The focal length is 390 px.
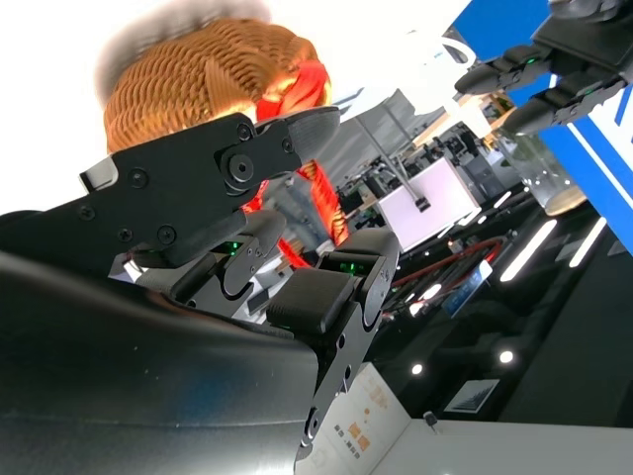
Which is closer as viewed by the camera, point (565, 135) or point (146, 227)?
point (146, 227)

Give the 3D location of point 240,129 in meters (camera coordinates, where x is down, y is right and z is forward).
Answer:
(-0.025, -0.018, 0.088)

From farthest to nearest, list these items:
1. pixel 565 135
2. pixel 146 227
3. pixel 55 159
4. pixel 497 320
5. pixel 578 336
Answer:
1. pixel 497 320
2. pixel 578 336
3. pixel 565 135
4. pixel 55 159
5. pixel 146 227

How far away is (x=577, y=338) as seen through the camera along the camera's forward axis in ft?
8.825

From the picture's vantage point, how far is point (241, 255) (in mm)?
129

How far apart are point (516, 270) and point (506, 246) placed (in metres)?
0.461

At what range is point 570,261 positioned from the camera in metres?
3.497

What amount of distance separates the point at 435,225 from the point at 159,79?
4.908 feet

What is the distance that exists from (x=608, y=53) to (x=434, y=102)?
272mm

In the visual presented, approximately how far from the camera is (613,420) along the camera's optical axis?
205.9 centimetres

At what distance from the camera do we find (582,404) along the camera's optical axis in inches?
88.01

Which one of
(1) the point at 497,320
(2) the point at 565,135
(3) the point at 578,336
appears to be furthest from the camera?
(1) the point at 497,320

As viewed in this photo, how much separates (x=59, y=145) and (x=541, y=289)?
3.811 metres

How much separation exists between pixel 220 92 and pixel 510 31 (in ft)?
3.450

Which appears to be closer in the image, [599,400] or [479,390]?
[599,400]

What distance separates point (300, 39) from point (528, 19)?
37.75 inches

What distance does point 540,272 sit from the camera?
142.79 inches

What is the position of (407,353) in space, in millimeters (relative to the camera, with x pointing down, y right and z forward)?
(1092, 852, 3747)

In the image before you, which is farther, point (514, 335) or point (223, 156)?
point (514, 335)

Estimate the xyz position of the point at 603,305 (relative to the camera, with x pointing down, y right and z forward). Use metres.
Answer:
(0.475, 2.079, 2.817)

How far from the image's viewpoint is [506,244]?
430.3 cm

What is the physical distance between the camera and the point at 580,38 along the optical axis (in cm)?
31.8

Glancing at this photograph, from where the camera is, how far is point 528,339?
2.957m
